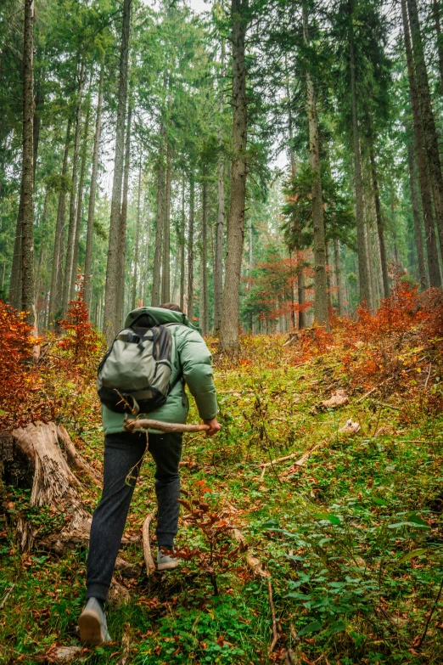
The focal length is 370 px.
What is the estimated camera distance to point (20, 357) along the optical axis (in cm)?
450

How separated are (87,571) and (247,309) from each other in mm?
31201

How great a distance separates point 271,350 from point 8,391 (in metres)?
8.47

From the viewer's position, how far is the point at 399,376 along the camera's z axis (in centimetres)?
598

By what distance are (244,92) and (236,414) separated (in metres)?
9.49

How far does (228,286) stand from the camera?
1066cm

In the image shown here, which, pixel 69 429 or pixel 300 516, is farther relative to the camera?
pixel 69 429

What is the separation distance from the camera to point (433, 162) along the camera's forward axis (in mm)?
10016

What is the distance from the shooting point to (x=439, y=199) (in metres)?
9.62

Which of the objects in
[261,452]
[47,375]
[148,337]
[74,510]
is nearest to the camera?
[148,337]

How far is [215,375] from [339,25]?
44.2ft

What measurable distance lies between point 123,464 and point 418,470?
287cm

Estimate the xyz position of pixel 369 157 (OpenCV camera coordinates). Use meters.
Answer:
(6.64, -7.84, 16.69)

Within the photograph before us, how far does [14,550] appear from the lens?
9.21ft

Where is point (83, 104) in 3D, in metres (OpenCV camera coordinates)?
(-6.19, -10.20, 16.69)

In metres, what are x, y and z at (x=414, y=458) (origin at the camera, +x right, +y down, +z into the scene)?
(2.02, 1.31, 3.88)

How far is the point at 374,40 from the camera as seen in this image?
14242mm

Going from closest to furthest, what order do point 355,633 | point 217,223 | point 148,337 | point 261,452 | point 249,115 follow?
1. point 355,633
2. point 148,337
3. point 261,452
4. point 249,115
5. point 217,223

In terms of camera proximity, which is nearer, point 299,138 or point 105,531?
point 105,531

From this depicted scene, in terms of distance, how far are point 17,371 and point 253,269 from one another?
93.2 feet

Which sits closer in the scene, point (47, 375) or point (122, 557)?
point (122, 557)

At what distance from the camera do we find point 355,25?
43.5 ft

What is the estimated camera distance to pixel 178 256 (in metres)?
40.9
